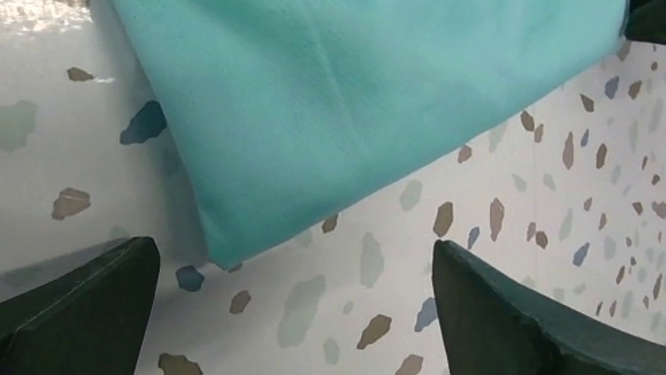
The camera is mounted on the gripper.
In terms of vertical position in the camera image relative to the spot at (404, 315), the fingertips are further up.
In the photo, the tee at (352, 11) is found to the right of the gripper.
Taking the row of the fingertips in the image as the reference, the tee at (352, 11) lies above it.
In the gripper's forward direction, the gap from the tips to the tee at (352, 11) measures 0.05 meters.
